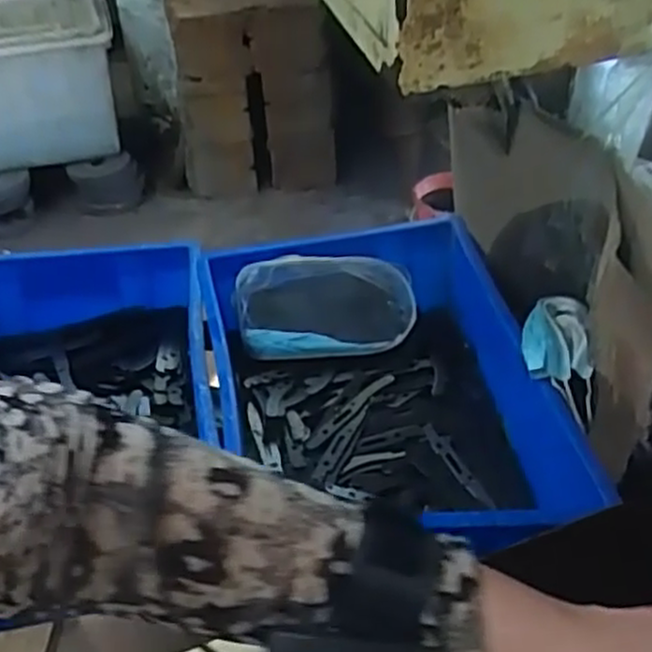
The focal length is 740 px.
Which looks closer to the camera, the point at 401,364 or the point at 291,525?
the point at 291,525

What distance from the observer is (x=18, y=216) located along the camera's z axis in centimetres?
230.8

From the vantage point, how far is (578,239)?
0.660 meters

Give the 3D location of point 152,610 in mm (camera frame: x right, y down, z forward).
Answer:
(-73, 120, 303)

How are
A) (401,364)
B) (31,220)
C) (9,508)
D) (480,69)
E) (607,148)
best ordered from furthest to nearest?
(31,220)
(401,364)
(607,148)
(480,69)
(9,508)

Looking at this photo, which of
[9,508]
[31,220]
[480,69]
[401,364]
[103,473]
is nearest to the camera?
[9,508]

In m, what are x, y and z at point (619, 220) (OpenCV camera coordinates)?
(0.206, -0.072, 0.537)

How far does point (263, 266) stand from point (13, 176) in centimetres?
171.8

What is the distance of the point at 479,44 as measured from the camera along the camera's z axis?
0.496 meters

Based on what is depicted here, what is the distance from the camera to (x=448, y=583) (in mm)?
298

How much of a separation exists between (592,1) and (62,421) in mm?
416

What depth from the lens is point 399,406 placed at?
30.72 inches

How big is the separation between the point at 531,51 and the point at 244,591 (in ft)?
1.291

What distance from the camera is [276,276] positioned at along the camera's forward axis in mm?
832

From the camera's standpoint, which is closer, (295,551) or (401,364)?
(295,551)

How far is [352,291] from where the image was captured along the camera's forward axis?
0.837m

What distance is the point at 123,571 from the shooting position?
11.47 inches

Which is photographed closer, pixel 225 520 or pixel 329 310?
pixel 225 520

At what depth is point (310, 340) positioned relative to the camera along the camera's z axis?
82.3 cm

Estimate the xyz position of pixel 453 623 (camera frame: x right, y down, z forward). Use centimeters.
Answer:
(5.0, 11.9, 28.9)

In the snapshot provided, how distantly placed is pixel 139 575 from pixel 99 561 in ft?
0.056

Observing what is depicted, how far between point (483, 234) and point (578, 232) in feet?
0.508

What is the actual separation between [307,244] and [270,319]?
9.3 centimetres
